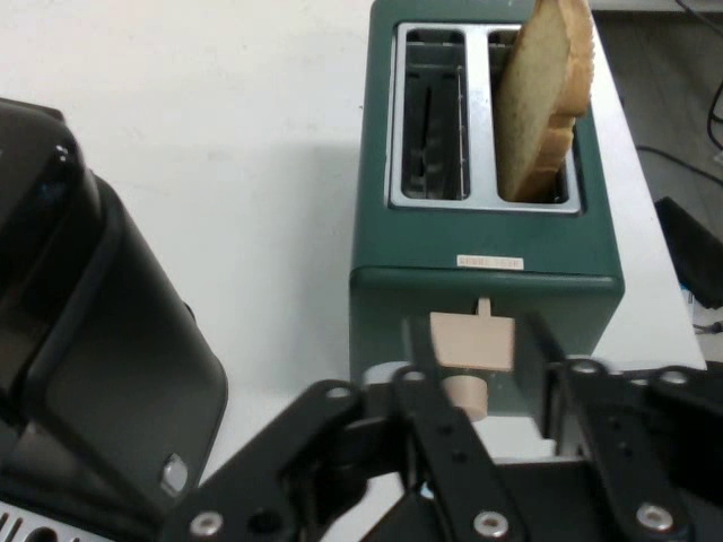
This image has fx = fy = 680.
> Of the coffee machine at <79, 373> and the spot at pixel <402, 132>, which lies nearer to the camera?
the coffee machine at <79, 373>
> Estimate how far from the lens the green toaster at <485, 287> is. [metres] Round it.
0.31 metres
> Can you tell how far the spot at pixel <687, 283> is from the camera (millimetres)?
1160 millimetres
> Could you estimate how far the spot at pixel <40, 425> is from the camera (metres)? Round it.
0.26 metres
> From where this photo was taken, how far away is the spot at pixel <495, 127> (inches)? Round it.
17 inches
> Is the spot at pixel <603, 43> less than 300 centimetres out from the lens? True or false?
true
